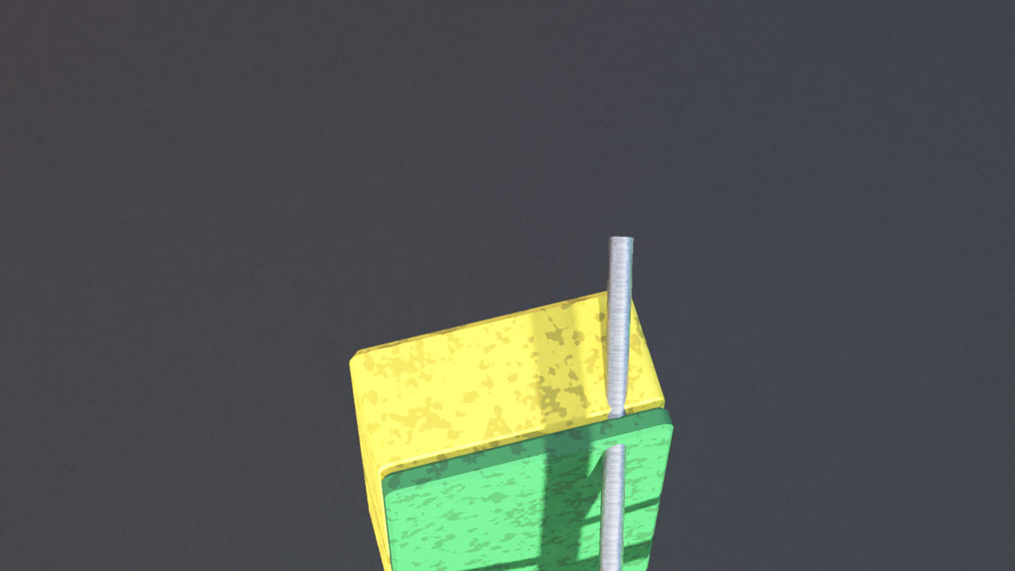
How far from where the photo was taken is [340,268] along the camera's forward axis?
1.848 metres

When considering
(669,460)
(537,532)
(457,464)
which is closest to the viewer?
(457,464)

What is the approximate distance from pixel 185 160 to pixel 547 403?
1.371 m

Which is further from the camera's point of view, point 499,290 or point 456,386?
point 499,290

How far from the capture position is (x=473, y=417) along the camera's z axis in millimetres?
550

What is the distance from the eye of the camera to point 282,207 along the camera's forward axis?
1.871 metres

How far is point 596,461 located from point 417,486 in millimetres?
45

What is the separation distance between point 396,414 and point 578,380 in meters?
0.044

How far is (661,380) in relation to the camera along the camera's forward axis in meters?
1.809

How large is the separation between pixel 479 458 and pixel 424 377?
0.025 meters

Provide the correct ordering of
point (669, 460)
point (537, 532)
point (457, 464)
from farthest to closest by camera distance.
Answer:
1. point (669, 460)
2. point (537, 532)
3. point (457, 464)

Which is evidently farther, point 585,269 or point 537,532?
point 585,269

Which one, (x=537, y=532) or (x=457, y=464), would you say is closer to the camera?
(x=457, y=464)

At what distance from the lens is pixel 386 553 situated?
0.605 m

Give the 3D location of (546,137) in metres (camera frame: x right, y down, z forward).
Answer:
(0.032, -0.122, 1.904)

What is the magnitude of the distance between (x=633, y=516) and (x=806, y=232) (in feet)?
4.230

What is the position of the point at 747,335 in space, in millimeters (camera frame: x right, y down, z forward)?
(189, 39, 1827)

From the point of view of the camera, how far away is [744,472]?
177.6cm

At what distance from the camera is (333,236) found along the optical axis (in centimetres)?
186.0

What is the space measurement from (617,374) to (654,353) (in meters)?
1.271

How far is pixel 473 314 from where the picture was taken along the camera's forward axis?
1.832 metres

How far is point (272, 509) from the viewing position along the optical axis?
175.8cm

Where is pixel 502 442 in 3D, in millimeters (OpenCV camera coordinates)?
(-1, 37, 549)
